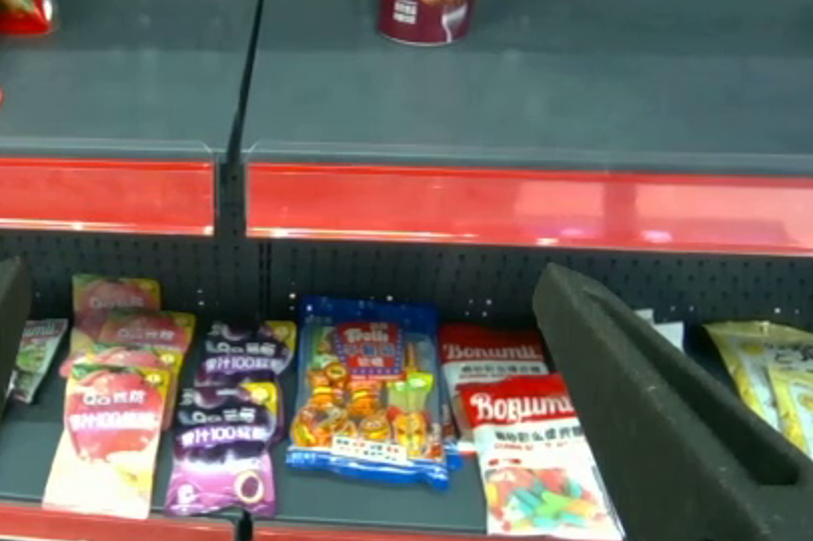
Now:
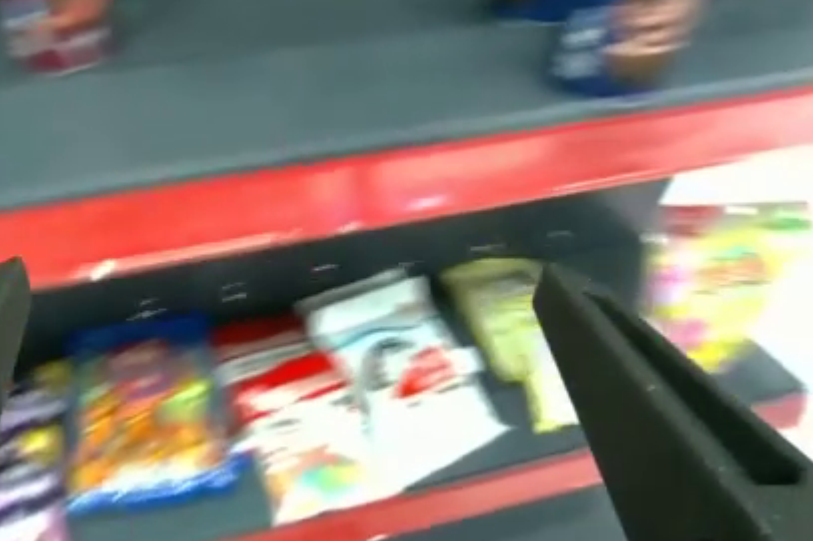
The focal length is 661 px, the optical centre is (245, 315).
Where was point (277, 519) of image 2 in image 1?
[492, 528]
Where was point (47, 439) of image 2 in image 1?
[271, 391]
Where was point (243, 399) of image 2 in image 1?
[470, 403]
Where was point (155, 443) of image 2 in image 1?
[376, 422]
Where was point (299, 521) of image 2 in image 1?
[515, 537]
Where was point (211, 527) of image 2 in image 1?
[419, 517]
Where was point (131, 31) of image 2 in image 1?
[484, 11]
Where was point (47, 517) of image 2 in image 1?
[263, 462]
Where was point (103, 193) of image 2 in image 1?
[484, 160]
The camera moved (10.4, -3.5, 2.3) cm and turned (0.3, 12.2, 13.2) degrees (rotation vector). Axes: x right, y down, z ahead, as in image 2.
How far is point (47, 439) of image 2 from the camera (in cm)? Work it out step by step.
In image 1: (271, 391)
Lens distortion: small
Corrected for the turn = (271, 391) rotated by (-0.3, -12.2, -13.2) degrees = (148, 404)
Shift in x = 148 - 47 = 101 px
Pixels from centre = 148 - 245 = -97 px
Depth = (focal length * move right - pixels from centre * move ahead) / shift = (661 * 10.4 - (-97) * 2.3) / 101 = (6874.4 - (-223.1)) / 101 = 7097.5 / 101 = 70.3 cm
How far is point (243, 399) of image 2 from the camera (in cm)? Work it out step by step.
In image 1: (470, 403)
Lens distortion: small
Corrected for the turn = (470, 403) rotated by (-0.3, -12.2, -13.2) degrees = (336, 367)
Shift in x = 336 - 243 = 93 px
Pixels from centre = 336 - 245 = 91 px
Depth = (focal length * move right - pixels from centre * move ahead) / shift = (661 * 10.4 - 91 * 2.3) / 93 = (6874.4 - 209.3) / 93 = 6665.1 / 93 = 71.7 cm
